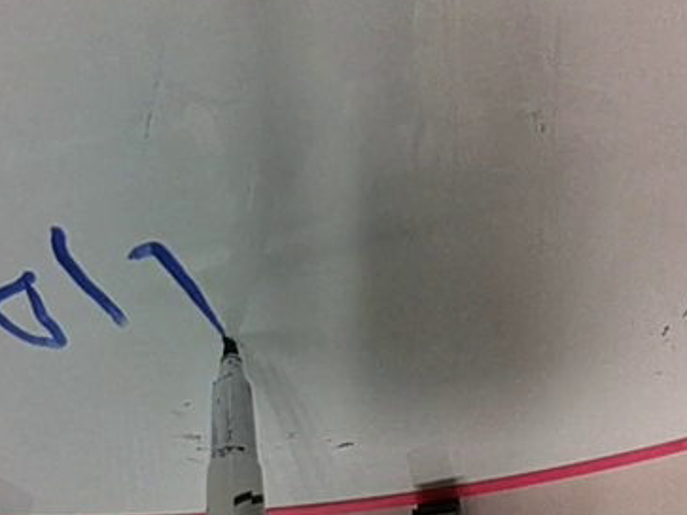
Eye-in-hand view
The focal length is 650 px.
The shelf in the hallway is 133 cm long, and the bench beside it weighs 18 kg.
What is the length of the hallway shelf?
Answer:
133 cm
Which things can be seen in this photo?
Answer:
A whiteboard, a marker, blue handwritten strokes, a red line and a small black object at the bottom edge are in view.
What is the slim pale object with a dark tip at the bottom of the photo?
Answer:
It is a marker.
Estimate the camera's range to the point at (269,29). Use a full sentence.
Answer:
Seen from the camera, the point at (269,29) lies at a depth of 10.4 centimeters.
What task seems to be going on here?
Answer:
Writing on a whiteboard.
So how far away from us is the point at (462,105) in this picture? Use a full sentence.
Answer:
The point at (462,105) appears at a camera distance of 11.5 centimeters.
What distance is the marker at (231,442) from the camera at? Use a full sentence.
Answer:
Measured from the camera, the marker at (231,442) is 11.6 centimeters away.
